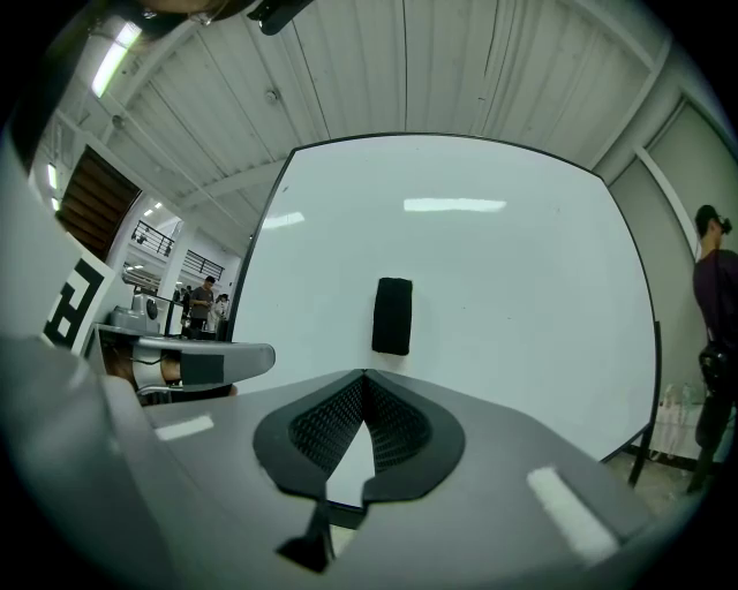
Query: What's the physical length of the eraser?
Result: 10.6 cm
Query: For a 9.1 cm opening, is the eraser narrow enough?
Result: yes
